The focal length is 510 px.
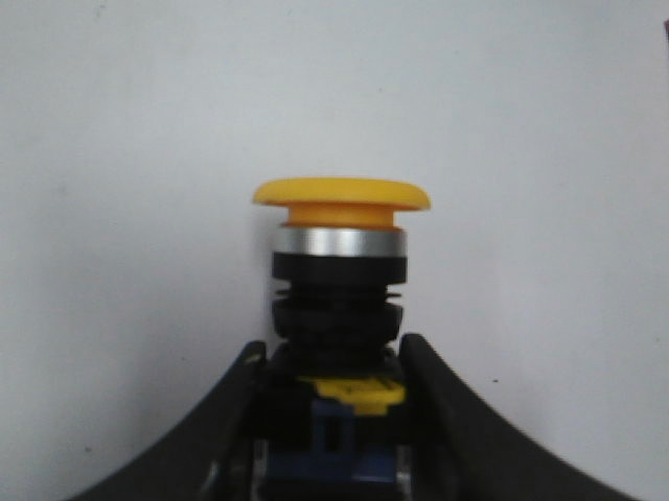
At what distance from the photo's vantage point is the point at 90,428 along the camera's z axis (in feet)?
0.45

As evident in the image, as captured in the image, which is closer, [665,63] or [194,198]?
[194,198]

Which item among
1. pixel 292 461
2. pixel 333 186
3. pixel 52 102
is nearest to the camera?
pixel 292 461

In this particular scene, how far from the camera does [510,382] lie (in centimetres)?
16.2

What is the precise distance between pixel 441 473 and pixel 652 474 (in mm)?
149

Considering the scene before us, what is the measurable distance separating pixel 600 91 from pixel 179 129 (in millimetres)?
130

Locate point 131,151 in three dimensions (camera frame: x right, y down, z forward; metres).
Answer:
(-0.053, -0.023, 0.136)

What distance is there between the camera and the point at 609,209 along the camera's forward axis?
0.17m

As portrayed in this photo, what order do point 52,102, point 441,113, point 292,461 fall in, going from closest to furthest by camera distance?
point 292,461
point 52,102
point 441,113

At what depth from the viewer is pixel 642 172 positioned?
0.17 meters

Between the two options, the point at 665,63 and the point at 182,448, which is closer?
the point at 182,448

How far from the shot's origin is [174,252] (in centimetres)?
13.9

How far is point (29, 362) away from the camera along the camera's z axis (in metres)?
0.13

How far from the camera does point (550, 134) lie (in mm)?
161

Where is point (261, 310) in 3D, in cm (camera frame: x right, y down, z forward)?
(-1.9, 2.0, 14.5)

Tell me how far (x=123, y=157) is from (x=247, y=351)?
0.06 m

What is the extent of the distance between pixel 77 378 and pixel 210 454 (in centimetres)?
8.2

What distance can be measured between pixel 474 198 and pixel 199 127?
8.3 centimetres

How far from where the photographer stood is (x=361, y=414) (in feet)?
0.27

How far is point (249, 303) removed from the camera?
5.66 inches

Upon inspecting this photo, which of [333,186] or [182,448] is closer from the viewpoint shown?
[182,448]

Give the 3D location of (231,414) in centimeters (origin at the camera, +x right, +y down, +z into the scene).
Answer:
(-1.6, 2.8, 8.1)

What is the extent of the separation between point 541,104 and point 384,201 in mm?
90
